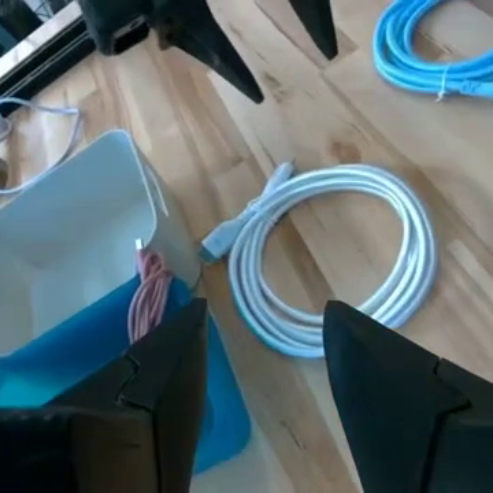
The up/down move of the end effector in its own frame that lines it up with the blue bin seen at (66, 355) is 139 millimetres down.
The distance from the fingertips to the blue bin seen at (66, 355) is 280 millimetres.
